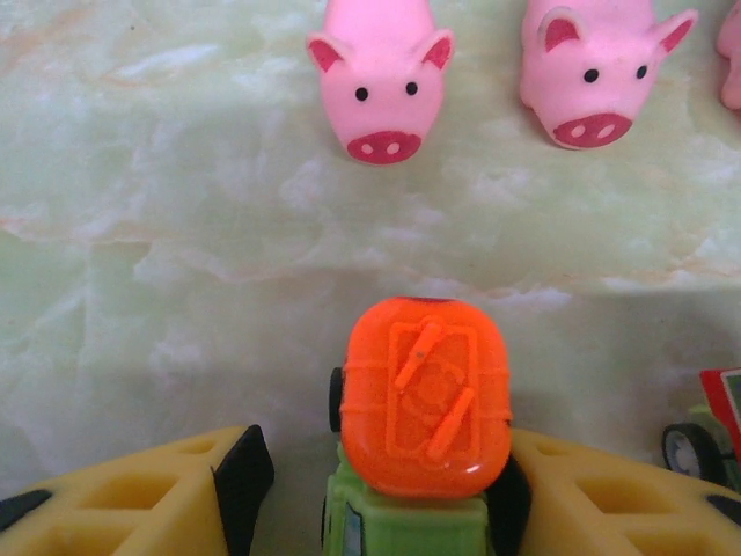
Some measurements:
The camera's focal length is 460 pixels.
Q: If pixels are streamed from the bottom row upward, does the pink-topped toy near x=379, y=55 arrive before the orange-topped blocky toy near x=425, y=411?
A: No
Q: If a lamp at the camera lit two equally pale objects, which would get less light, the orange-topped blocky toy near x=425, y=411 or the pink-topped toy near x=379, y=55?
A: The pink-topped toy
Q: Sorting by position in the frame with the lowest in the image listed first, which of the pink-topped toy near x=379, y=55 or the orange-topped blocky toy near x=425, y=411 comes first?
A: The orange-topped blocky toy
